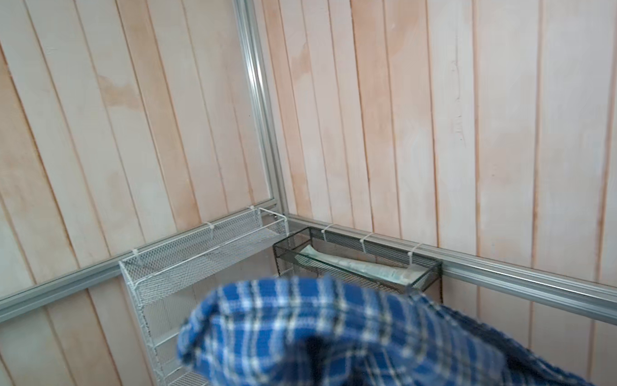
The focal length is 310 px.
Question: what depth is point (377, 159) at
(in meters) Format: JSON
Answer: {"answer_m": 0.585}

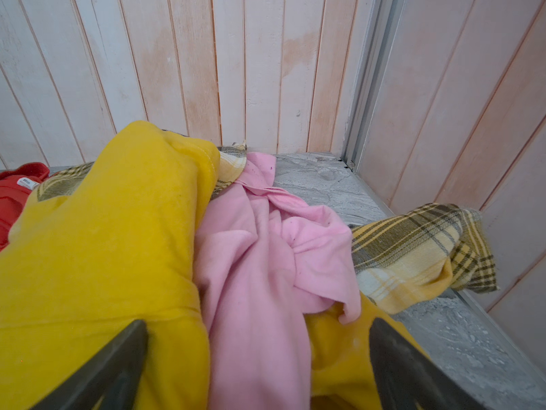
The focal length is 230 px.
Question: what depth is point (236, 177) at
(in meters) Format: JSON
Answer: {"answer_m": 0.269}

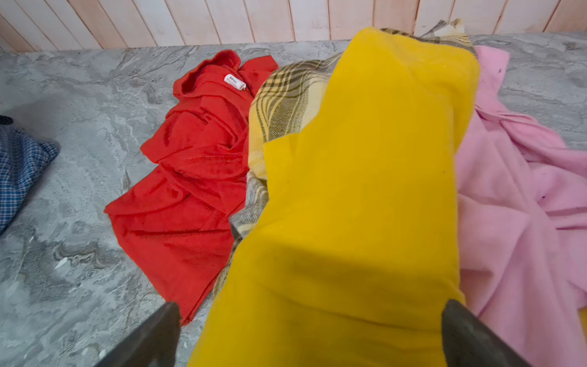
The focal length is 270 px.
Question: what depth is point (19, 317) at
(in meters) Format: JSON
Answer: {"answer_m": 0.289}

